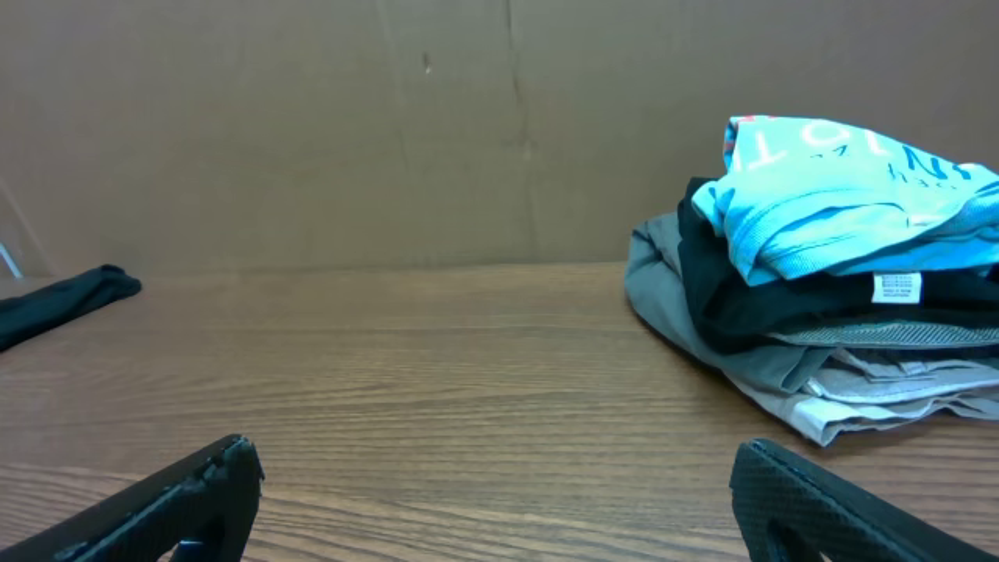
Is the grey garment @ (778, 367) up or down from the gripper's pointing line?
Move the gripper down.
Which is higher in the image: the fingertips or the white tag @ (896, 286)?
The white tag @ (896, 286) is higher in the image.
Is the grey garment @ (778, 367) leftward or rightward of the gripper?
Should be right.
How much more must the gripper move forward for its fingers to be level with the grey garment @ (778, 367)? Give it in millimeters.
203 millimeters more.
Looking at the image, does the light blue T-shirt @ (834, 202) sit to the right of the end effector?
Yes.
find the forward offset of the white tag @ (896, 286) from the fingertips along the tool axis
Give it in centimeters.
About 20.0 centimeters.
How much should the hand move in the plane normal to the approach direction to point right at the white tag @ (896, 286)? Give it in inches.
You'd move 9.4 inches right and 2.2 inches down.
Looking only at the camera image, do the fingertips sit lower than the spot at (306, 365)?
Yes.
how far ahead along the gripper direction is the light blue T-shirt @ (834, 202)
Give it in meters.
0.242 meters along the approach axis.
